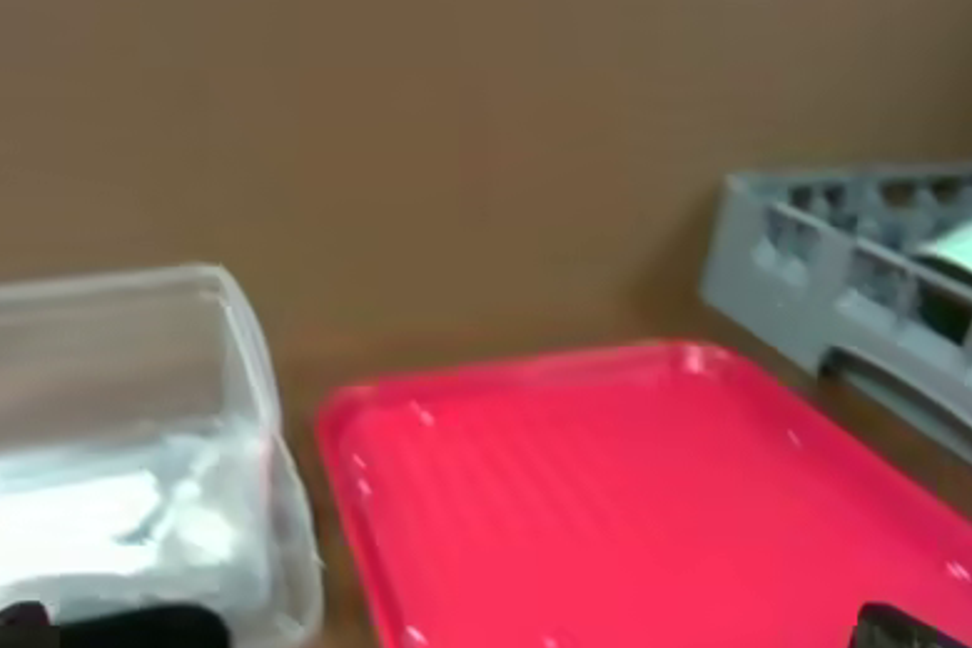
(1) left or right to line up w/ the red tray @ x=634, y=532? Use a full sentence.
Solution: To bring the tool in line with the red tray @ x=634, y=532, nudge it right.
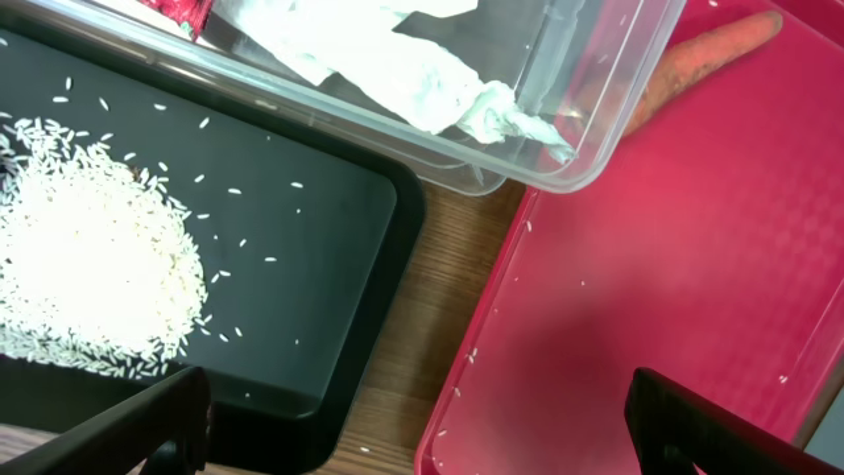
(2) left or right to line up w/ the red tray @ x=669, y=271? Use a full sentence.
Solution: To bring the tool in line with the red tray @ x=669, y=271, nudge it right.
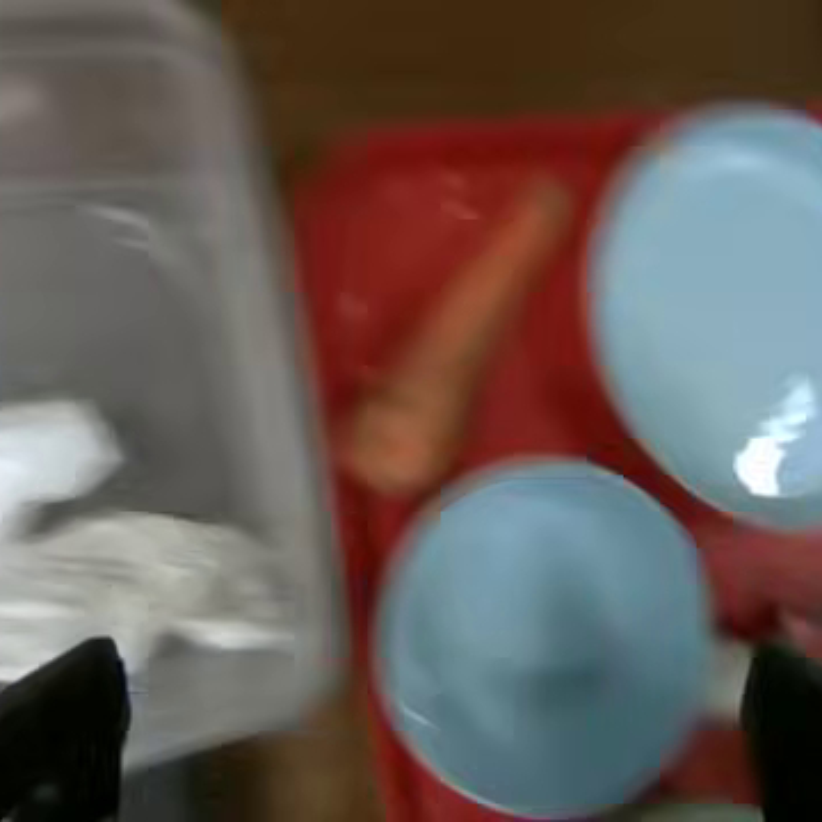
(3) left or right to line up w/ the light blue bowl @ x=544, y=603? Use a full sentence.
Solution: To bring the tool in line with the light blue bowl @ x=544, y=603, nudge it right.
